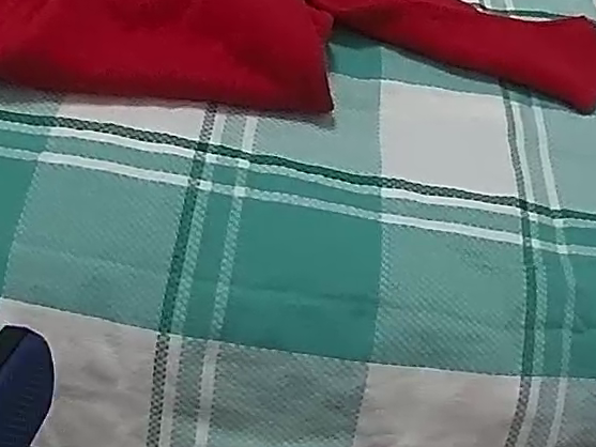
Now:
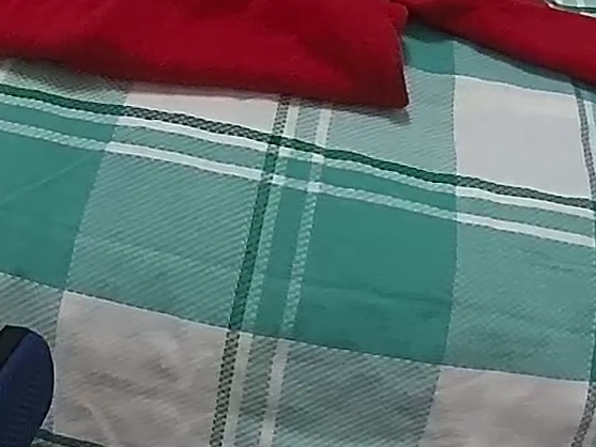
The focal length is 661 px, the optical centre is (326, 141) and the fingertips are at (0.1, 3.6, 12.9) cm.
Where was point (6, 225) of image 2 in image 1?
out of view
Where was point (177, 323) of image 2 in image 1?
[111, 327]
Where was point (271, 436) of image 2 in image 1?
[205, 437]
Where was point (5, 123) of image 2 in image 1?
out of view
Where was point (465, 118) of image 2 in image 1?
[392, 121]
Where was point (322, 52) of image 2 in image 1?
[249, 61]
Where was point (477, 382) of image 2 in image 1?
[409, 379]
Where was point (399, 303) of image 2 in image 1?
[328, 303]
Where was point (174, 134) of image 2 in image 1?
[105, 143]
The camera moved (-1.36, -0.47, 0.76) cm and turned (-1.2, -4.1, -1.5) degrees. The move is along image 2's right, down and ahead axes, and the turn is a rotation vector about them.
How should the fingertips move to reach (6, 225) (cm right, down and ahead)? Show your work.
Same point in image 1: out of view, so can't triangulate
Depth ≈ 28.6 cm
Right of the camera ≈ -15.2 cm
Down from the camera ≈ 4.0 cm
From the fingertips = (right, down, depth) − fingertips = (-15.2, 4.0, 28.6) − (0.1, 3.6, 12.9) = (-15.3, 0.4, 15.7) cm
Would the fingertips close on that exact spot? no
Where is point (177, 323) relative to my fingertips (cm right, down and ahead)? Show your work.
Same point in image 1: (111, 327)
Lens distortion: too large to triangulate
Depth ≈ 28.0 cm
Right of the camera ≈ -6.6 cm
Down from the camera ≈ 8.1 cm
From the fingertips = (right, down, depth) − fingertips = (-6.6, 8.1, 28.0) − (0.1, 3.6, 12.9) = (-6.7, 4.5, 15.1) cm
Would the fingertips close on that exact spot? no
